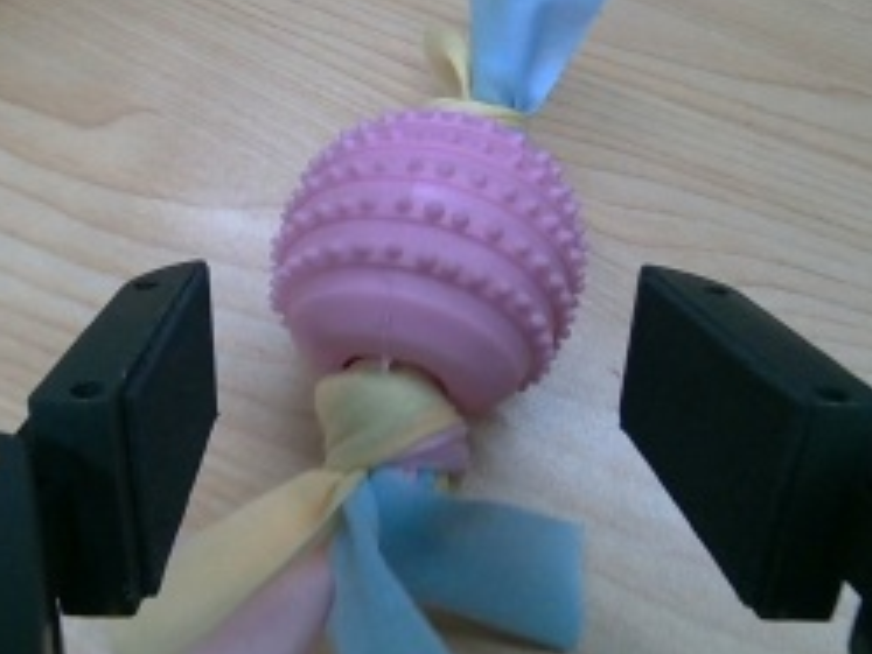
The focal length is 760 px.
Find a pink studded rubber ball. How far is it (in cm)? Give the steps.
Location: (428, 257)
Opposite edges: (399, 362), (471, 117)
Size in the image = sqrt((471 - 399)^2 + (362 - 117)^2) = 255 px
Real size: about 4.0 cm
Depth = focal length * real size / size in the image = 760 * 4.0 / 255 = 11.9 cm
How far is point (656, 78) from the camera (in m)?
0.20
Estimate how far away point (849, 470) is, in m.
0.07
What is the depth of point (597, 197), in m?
0.19
